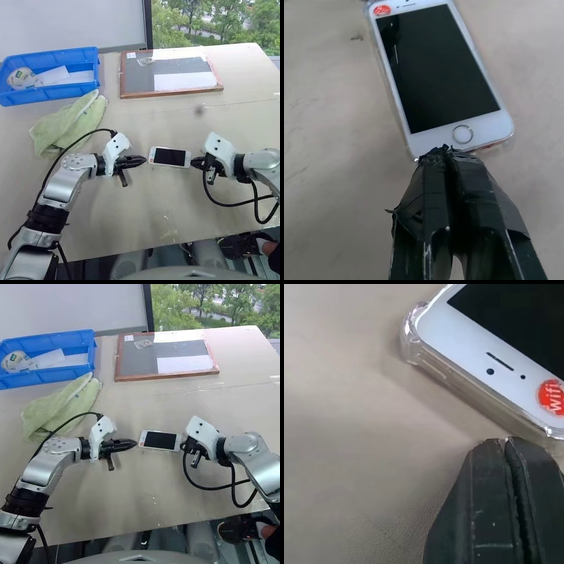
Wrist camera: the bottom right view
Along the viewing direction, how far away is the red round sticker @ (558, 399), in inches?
4.0 inches.
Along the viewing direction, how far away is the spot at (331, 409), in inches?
4.2 inches.
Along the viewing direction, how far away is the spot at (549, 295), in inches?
4.7 inches.
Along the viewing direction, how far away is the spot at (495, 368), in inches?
4.2 inches.
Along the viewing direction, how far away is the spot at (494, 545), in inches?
2.4 inches.
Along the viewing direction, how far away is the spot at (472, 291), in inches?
4.7 inches.
